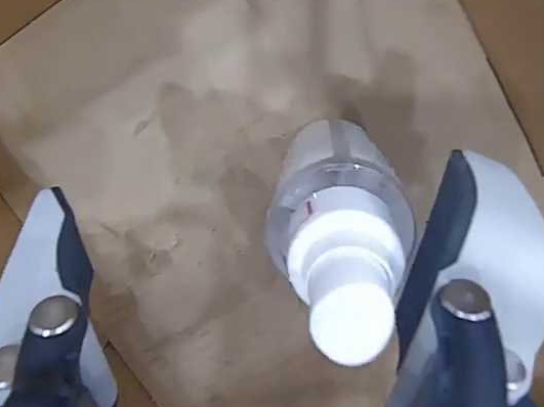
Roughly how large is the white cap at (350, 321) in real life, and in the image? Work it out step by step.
True size ≈ 2.0 cm
Endpoints: (350, 249), (350, 365)
Size in pixels = 365 − 249 = 116 px
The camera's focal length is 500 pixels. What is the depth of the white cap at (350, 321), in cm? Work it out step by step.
Depth = focal length × true size ÷ size in pixels = 500 × 2.0 ÷ 116 = 8.6 cm
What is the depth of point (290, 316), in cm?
24.0
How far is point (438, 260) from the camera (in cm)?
9.1
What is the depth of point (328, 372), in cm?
24.5
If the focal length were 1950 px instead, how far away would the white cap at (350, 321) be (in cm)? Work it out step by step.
Depth = focal length × true size ÷ size in pixels = 1950 × 2.0 ÷ 116 = 33.6 cm
